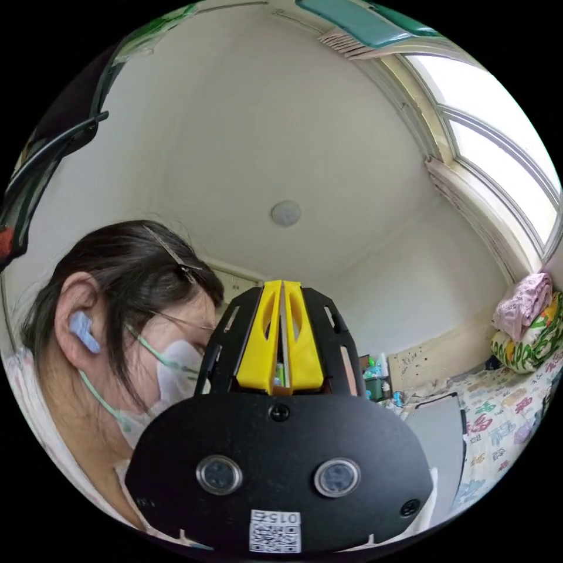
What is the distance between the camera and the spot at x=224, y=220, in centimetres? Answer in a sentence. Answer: Seen from the camera, the spot at x=224, y=220 lies at a depth of 444.8 centimetres.
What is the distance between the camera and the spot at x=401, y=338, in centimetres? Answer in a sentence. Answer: Seen from the camera, the spot at x=401, y=338 lies at a depth of 416.0 centimetres.
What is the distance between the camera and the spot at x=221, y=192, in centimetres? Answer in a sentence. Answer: Seen from the camera, the spot at x=221, y=192 lies at a depth of 370.3 centimetres.
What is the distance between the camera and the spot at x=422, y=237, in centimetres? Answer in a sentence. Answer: Seen from the camera, the spot at x=422, y=237 lies at a depth of 413.0 centimetres.
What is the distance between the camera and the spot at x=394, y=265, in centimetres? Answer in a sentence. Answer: Seen from the camera, the spot at x=394, y=265 lies at a depth of 487.9 centimetres.
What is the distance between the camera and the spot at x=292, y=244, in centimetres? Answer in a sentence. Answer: Seen from the camera, the spot at x=292, y=244 lies at a depth of 540.8 centimetres.
